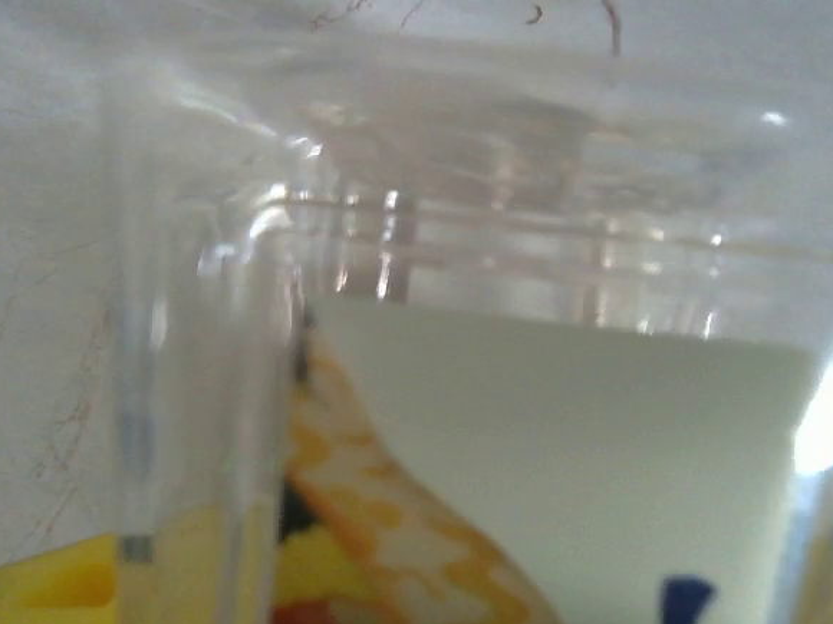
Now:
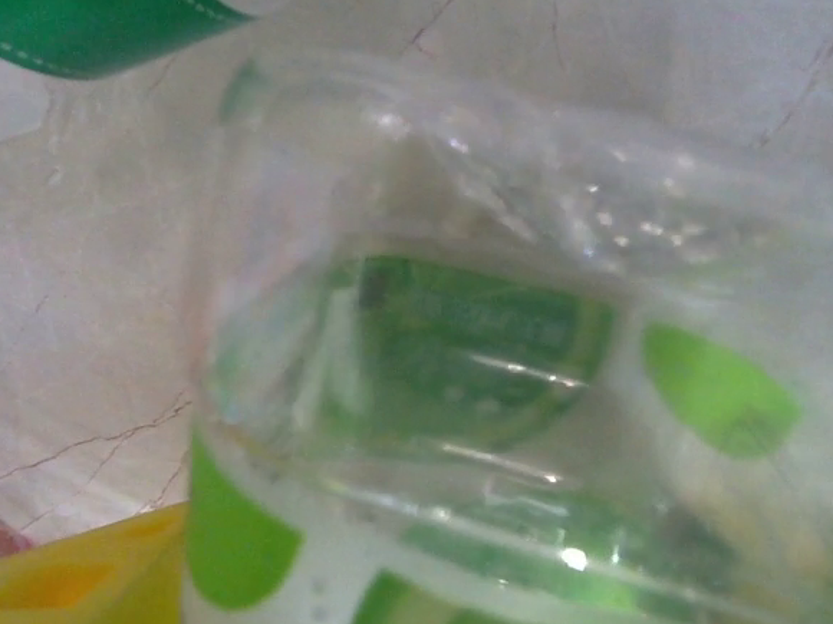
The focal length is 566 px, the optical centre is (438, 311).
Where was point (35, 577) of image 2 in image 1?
on the gripper
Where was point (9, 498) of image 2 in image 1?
out of view
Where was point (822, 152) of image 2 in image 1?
out of view
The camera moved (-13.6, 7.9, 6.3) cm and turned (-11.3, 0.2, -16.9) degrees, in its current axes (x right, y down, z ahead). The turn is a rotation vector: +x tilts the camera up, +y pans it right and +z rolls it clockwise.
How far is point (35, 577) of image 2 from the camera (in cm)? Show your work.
Same point in image 1: it moves with the camera, so can't triangulate
Depth by eye ≈ 6.8 cm
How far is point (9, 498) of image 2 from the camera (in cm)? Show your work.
Same point in image 1: out of view, so can't triangulate
Depth by eye ≈ 11.6 cm
